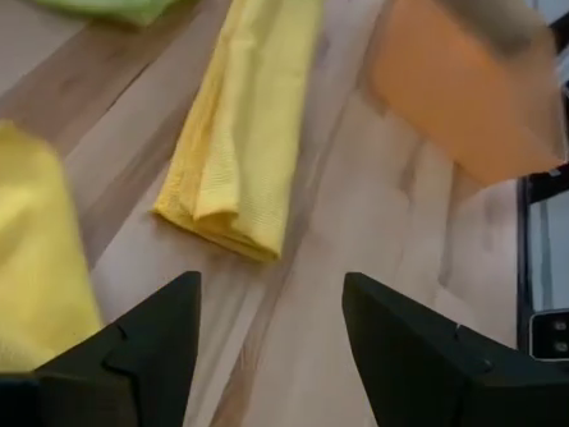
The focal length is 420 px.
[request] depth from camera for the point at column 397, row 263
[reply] Around 31.0 centimetres.
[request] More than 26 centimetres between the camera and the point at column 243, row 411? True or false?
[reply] False.
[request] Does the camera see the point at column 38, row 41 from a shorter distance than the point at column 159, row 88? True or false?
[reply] True.
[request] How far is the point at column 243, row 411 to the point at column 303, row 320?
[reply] Around 6.3 centimetres.
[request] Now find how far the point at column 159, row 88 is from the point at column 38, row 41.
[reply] Around 7.1 centimetres.
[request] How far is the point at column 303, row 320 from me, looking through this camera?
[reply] Around 24.5 centimetres.
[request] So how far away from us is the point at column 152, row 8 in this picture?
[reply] Around 26.6 centimetres.
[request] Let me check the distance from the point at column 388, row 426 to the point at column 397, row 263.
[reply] Around 23.4 centimetres.
